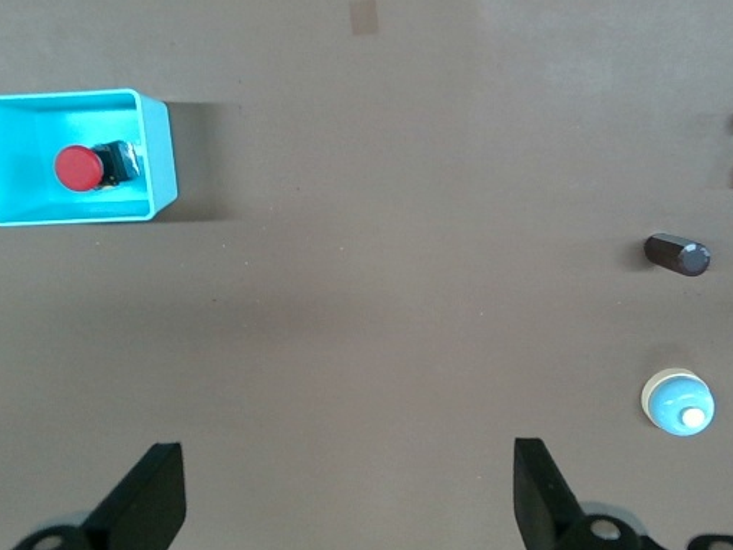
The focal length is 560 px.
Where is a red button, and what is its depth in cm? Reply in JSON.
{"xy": [81, 170], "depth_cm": 45.5}
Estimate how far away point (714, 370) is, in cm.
55.8
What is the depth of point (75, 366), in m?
0.579
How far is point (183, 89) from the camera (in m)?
0.515
